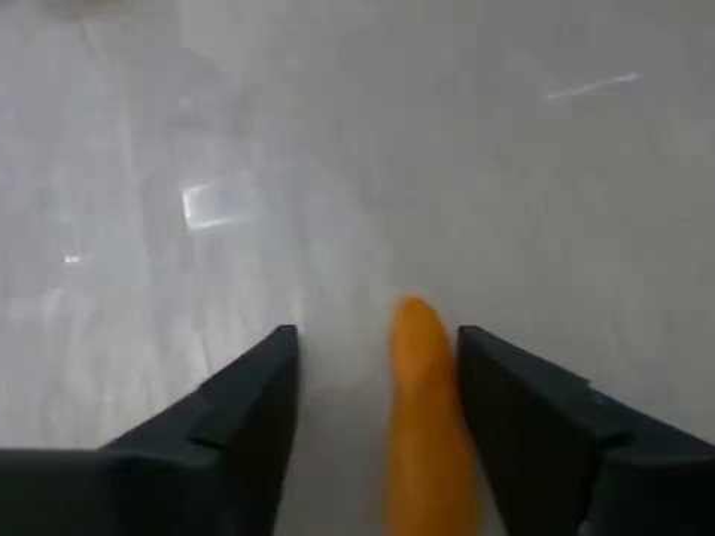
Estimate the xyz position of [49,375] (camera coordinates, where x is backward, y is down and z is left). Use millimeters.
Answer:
(-94, 22, 62)

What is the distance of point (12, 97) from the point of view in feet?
0.37

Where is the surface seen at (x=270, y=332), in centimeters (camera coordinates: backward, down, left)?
(-9.8, 1.3, 1.8)

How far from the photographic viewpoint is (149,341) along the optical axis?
0.319 feet

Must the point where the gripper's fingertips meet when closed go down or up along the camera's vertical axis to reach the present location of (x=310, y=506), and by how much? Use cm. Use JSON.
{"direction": "down", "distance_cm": 2.3}

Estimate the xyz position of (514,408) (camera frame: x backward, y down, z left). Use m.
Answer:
(-0.081, 0.023, -0.026)

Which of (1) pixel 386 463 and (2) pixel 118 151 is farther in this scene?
(2) pixel 118 151

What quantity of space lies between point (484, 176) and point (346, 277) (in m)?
0.04

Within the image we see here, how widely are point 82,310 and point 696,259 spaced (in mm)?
132

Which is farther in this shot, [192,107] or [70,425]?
[192,107]

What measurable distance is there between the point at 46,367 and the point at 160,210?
40 mm

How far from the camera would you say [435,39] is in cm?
12.3

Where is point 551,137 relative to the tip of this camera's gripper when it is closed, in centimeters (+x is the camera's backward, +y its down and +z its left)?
(-0.5, -5.1, -4.0)

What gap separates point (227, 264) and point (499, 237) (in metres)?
0.06

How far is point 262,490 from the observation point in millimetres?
73

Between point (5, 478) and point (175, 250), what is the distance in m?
0.07

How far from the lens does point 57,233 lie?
10.4 cm

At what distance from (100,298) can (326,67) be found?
0.08m

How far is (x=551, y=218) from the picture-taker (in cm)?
10.8

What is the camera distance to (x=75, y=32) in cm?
12.0

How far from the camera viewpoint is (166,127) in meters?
0.11

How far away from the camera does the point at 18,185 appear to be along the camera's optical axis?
0.11 m

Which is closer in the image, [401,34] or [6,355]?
[6,355]

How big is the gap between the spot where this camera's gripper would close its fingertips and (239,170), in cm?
5.4

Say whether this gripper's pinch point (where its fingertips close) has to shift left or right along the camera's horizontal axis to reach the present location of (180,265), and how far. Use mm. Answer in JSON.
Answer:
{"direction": "left", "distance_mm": 44}
